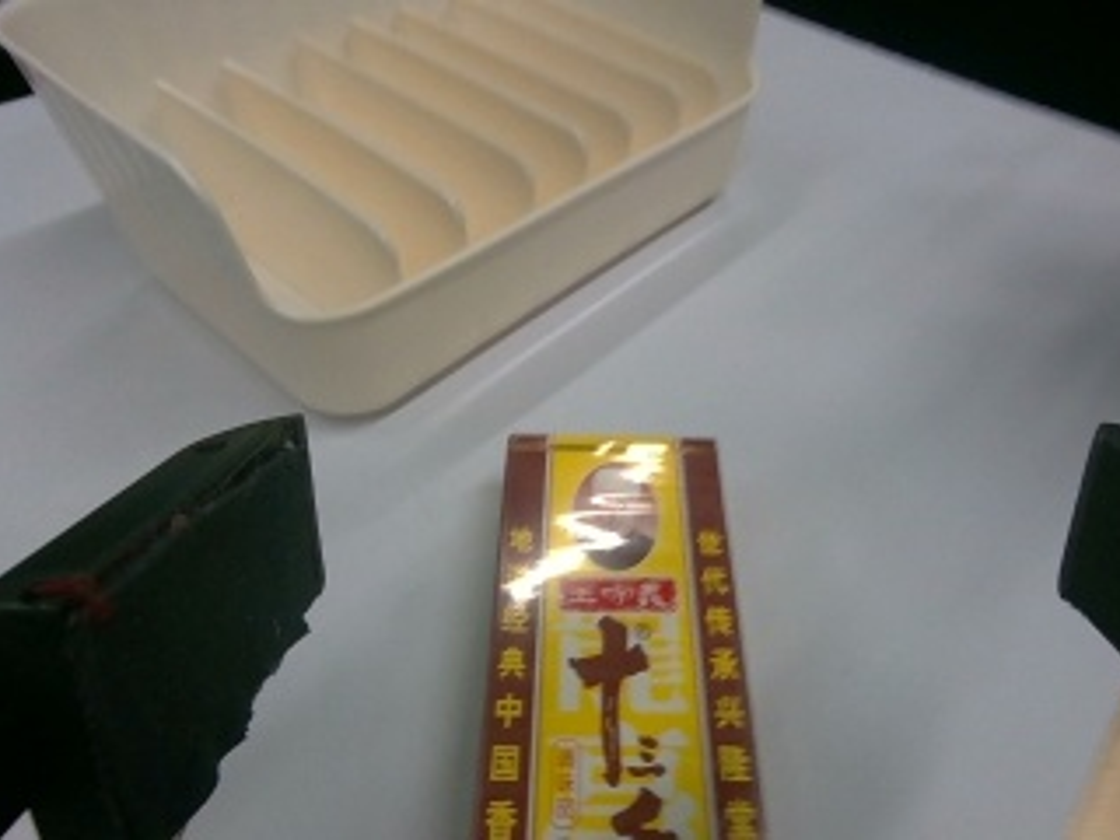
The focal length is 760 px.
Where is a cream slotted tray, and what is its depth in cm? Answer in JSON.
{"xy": [379, 166], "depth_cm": 23.5}
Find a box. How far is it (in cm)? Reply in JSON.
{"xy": [617, 747], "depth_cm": 15.9}
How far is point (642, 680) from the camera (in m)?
0.169
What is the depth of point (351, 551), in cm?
21.3
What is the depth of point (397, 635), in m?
0.197
